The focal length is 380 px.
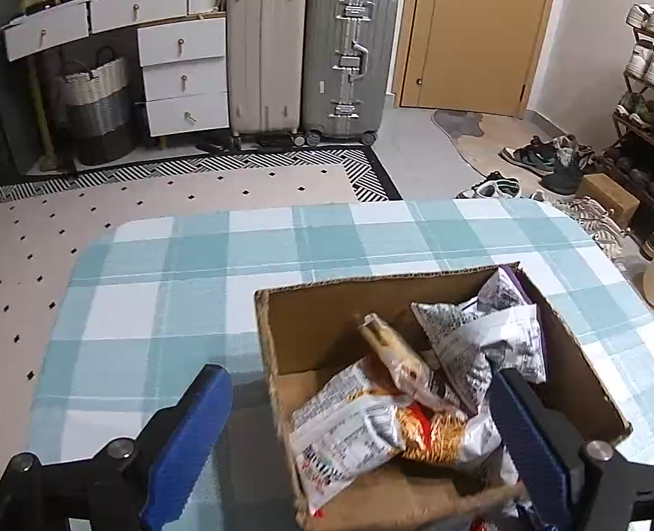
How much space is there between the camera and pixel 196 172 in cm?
138.6

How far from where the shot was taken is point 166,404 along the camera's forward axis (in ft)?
0.908

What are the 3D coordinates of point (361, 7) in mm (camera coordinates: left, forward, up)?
(-105, 1180, 952)

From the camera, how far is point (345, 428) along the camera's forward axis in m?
0.200

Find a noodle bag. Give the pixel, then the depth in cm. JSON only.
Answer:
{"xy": [442, 438], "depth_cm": 21.7}

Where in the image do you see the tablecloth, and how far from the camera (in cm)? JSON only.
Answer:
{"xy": [171, 305], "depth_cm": 35.3}

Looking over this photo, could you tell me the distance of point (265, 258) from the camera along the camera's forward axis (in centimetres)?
40.8

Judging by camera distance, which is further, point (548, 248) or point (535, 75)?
point (535, 75)

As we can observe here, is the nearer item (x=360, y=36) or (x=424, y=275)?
(x=424, y=275)

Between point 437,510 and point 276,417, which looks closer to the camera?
point 437,510

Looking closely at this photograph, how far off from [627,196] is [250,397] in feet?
5.142

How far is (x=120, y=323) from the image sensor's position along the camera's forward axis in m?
0.332

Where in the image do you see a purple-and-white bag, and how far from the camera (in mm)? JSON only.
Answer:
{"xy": [488, 331], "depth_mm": 213}

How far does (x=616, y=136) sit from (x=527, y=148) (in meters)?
0.567

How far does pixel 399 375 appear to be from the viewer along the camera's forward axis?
0.205 m

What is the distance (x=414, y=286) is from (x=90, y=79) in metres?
1.535

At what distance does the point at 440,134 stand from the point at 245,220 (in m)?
1.584

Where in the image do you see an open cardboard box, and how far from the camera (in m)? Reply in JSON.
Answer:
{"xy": [588, 368], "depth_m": 0.197}

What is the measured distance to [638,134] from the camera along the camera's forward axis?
3.600 ft

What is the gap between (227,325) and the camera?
340mm

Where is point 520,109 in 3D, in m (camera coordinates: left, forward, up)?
(-1.231, 2.103, 1.019)

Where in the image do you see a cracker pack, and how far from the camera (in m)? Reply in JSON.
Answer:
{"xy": [395, 356], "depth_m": 0.214}
